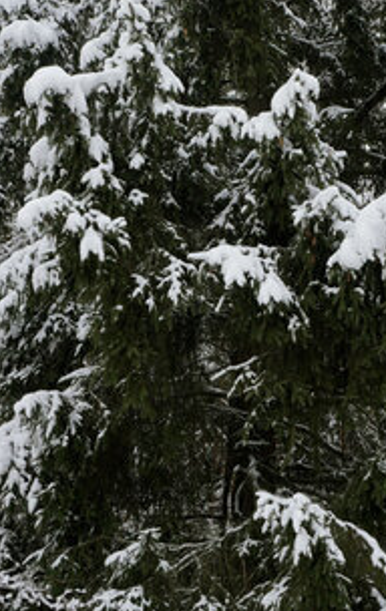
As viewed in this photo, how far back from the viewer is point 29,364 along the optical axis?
6.09 metres

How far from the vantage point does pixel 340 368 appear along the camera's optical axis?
15.5 ft

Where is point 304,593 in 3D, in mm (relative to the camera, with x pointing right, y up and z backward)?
(595, -1538, -4154)

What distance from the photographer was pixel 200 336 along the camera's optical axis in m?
5.62

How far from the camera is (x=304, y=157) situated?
4.58 meters

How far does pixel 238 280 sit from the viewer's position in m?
4.38

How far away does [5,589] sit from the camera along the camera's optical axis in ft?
18.6

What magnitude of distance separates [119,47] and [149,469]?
2.85m

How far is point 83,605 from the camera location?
4727 millimetres

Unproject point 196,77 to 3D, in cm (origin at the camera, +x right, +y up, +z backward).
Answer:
(3, 174, -615)

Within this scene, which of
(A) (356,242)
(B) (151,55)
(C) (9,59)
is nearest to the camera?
(A) (356,242)

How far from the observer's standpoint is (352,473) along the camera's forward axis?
4958mm

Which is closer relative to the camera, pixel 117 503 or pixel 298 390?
pixel 298 390

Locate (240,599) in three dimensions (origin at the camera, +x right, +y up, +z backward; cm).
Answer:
(29, -178, -472)

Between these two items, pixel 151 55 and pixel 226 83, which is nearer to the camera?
pixel 151 55

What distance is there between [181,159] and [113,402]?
1794 millimetres

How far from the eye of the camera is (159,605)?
4563mm

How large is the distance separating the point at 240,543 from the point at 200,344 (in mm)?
1429

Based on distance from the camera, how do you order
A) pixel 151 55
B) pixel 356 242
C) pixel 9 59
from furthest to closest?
1. pixel 9 59
2. pixel 151 55
3. pixel 356 242

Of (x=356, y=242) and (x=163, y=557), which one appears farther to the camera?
(x=163, y=557)

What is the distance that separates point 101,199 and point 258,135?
1.00 metres

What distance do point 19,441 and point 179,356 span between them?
1214 mm

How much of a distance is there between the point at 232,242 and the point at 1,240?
220cm
